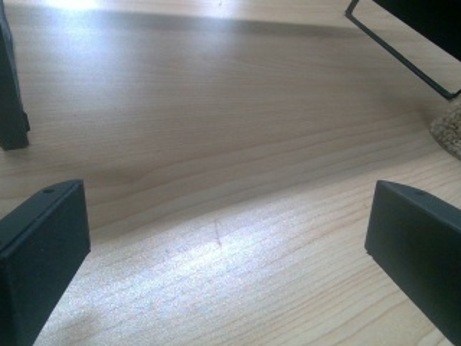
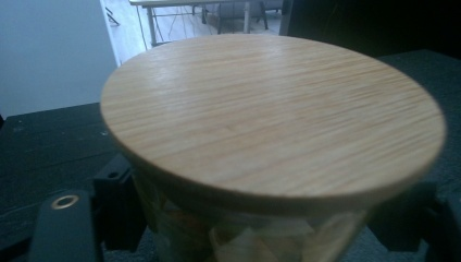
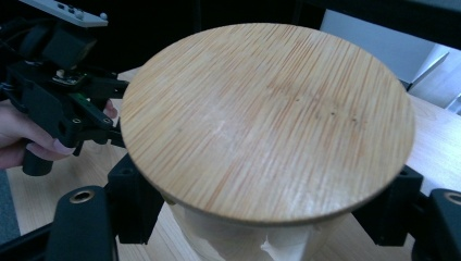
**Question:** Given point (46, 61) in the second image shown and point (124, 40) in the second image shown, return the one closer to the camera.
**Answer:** point (46, 61) in the second image shown

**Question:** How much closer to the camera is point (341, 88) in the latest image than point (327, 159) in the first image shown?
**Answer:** 145 millimetres

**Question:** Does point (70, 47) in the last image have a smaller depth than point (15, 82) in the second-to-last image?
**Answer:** yep

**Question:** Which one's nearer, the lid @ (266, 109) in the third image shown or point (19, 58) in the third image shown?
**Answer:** the lid @ (266, 109) in the third image shown

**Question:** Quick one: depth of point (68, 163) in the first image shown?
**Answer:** about 148 millimetres

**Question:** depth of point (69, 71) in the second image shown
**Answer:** about 1420 millimetres

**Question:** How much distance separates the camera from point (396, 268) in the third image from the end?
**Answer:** about 90 millimetres

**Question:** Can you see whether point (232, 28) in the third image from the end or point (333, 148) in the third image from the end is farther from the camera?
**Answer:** point (232, 28) in the third image from the end

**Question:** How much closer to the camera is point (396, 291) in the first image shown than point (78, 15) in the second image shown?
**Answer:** 1155 millimetres

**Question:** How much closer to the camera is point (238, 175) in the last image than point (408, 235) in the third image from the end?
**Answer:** 35 millimetres

